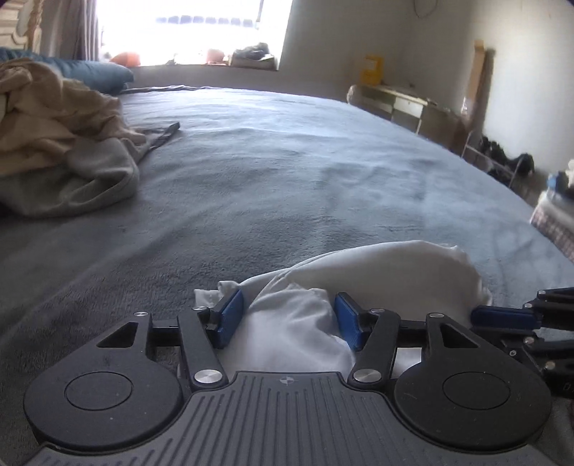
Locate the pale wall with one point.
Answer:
[520, 71]

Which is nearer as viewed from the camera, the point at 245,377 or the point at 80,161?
the point at 245,377

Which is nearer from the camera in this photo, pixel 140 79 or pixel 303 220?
pixel 303 220

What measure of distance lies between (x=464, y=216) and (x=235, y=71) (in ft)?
6.499

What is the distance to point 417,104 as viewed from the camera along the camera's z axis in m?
1.506

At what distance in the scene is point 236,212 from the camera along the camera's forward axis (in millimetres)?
256

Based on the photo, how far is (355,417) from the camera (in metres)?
0.048

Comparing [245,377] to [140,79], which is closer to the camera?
[245,377]

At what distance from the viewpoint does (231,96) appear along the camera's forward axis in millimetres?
920

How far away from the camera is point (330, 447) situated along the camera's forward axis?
41mm

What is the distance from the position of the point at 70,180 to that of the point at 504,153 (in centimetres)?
200.2

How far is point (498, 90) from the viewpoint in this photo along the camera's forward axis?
49.10 inches

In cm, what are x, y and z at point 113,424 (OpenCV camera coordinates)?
(-3.8, 4.2, 3.9)

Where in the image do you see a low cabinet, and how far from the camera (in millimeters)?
(401,104), 1641 millimeters

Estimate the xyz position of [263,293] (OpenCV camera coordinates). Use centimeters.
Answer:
(-1.3, 3.0, 13.7)

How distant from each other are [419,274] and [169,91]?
1279 millimetres

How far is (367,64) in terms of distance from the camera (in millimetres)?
1830

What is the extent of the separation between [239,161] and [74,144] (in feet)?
0.820

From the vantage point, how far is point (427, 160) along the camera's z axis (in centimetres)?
59.9

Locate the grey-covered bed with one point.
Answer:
[287,171]
